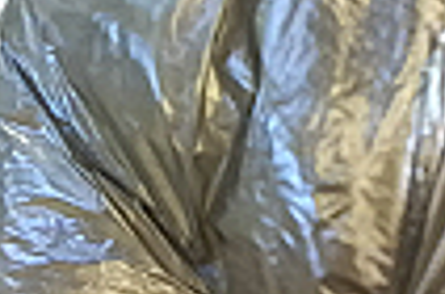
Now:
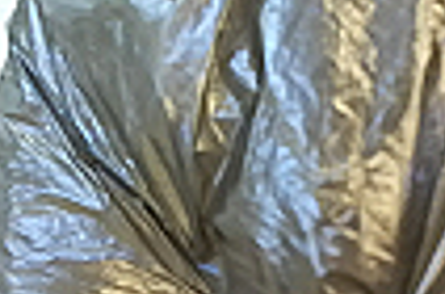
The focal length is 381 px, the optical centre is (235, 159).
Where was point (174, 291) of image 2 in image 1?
[172, 292]
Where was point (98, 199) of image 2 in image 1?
[97, 203]
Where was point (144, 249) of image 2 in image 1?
[144, 252]
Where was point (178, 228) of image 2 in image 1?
[178, 232]
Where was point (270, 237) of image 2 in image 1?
[269, 239]
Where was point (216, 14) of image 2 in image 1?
[212, 12]
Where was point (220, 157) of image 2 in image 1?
[219, 157]
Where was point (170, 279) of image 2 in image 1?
[167, 279]
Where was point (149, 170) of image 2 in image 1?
[148, 174]
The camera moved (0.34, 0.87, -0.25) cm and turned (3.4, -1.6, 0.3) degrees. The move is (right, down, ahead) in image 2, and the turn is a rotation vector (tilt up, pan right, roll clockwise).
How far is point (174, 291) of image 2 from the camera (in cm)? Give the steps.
Same point in image 1: (172, 292)
Lens distortion: small
Corrected for the turn = (172, 292) rotated by (-3.4, 1.6, -0.3) degrees = (182, 318)
Disparity in y = 318 − 291 = 27 px
Pixels from centre = 318 − 159 = 159 px
Depth = (focal length × move down − pixels from centre × move ahead) / disparity = (381 × 0.87 − 159 × (-0.25)) / 27 = (331.47 − (-39.75)) / 27 = 371.22 / 27 = 13.7 cm
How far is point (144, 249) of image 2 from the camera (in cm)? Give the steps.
Same point in image 1: (144, 252)
Lens distortion: small
Corrected for the turn = (144, 252) rotated by (-3.4, 1.6, -0.3) degrees = (154, 276)
Disparity in y = 276 − 249 = 27 px
Pixels from centre = 276 − 159 = 117 px
Depth = (focal length × move down − pixels from centre × move ahead) / disparity = (381 × 0.87 − 117 × (-0.25)) / 27 = (331.47 − (-29.25)) / 27 = 360.72 / 27 = 13.4 cm
